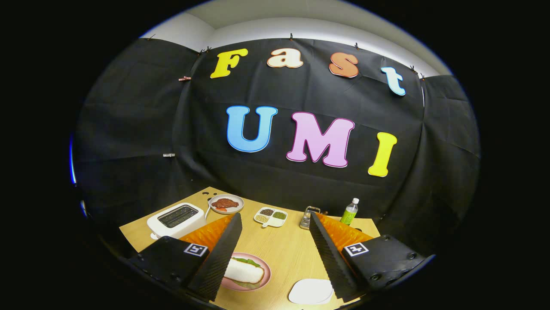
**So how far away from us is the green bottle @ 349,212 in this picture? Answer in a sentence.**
It's roughly 55.7 centimeters from the lens.

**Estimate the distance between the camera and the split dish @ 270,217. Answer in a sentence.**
The camera is 65.1 centimeters from the split dish @ 270,217.

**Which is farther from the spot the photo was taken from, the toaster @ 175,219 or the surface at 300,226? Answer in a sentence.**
The more distant is the surface at 300,226.

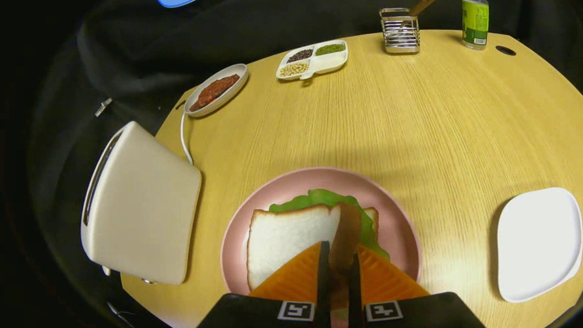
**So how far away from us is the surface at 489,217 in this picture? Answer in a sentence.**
It's roughly 13.9 centimeters from the lens.

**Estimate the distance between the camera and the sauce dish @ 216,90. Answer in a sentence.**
The camera is 48.4 centimeters from the sauce dish @ 216,90.

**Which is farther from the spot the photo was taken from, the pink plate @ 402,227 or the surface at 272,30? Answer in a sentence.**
The more distant is the surface at 272,30.

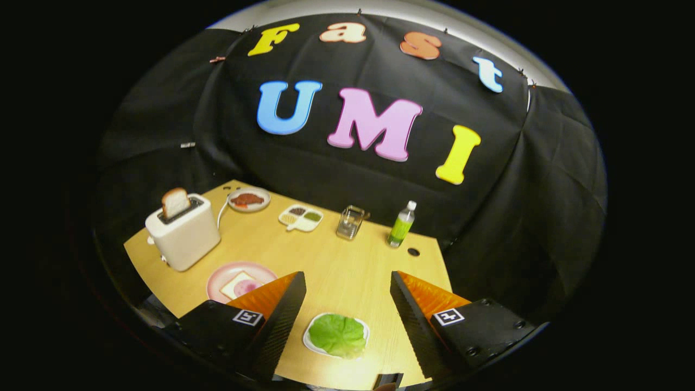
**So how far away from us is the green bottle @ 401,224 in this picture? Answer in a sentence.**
It's roughly 62.2 centimeters from the lens.

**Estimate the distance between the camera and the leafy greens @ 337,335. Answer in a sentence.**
The camera is 28.7 centimeters from the leafy greens @ 337,335.

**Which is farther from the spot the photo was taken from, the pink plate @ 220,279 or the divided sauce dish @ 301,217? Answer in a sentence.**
The more distant is the divided sauce dish.

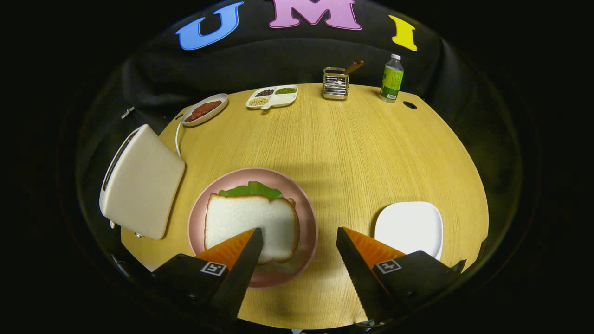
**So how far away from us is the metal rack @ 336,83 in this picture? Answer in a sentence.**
It's roughly 35.6 centimeters from the lens.

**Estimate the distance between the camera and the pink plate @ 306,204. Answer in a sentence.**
The camera is 20.6 centimeters from the pink plate @ 306,204.

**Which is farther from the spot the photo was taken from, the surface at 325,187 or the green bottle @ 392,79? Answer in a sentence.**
The more distant is the green bottle @ 392,79.

